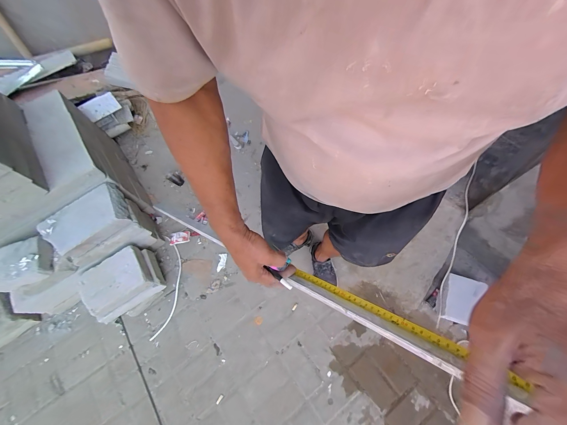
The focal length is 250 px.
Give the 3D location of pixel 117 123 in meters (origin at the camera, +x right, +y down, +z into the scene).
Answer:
(-1.038, -0.557, 1.554)

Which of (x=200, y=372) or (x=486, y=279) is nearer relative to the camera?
(x=200, y=372)

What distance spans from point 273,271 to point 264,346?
823 mm

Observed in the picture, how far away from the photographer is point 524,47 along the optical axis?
0.14 meters

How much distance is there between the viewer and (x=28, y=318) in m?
1.11

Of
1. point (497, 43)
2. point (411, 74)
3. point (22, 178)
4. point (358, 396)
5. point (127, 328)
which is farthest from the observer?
point (127, 328)

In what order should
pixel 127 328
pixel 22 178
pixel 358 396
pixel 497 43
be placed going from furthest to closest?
pixel 127 328 → pixel 358 396 → pixel 22 178 → pixel 497 43

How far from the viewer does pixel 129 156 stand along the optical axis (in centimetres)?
157.6

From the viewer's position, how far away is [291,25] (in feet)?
0.53

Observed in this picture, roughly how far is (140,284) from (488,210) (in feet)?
4.88

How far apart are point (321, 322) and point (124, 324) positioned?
3.032 ft

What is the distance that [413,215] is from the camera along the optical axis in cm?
51.3

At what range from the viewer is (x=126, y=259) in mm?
1087

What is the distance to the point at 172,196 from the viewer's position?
142.7 cm

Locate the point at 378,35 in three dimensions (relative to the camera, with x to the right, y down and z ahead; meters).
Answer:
(0.059, -0.110, 0.154)

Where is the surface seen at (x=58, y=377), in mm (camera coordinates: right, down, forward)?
(-997, 729, 1096)

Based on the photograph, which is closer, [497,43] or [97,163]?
[497,43]

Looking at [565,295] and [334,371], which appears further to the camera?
[334,371]

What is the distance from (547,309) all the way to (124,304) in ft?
4.25

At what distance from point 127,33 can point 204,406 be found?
1.28 m

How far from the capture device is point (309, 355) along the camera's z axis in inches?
43.40

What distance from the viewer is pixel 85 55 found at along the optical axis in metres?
1.85

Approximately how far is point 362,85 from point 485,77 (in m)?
0.07
